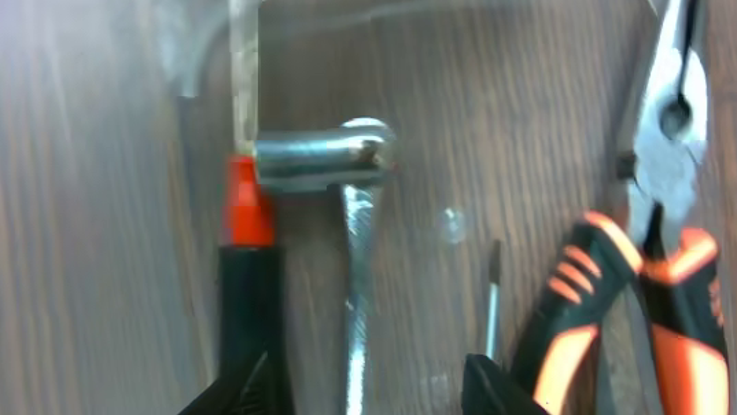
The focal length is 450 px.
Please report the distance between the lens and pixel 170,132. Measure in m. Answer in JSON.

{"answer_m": 0.131}

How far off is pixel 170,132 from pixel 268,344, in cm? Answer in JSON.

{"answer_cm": 6.8}

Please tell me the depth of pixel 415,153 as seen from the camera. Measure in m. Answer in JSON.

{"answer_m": 0.133}

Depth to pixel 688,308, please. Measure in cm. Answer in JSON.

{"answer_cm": 11.5}

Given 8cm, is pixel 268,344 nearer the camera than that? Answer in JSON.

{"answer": false}

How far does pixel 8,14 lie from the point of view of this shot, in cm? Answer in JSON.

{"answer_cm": 12.8}

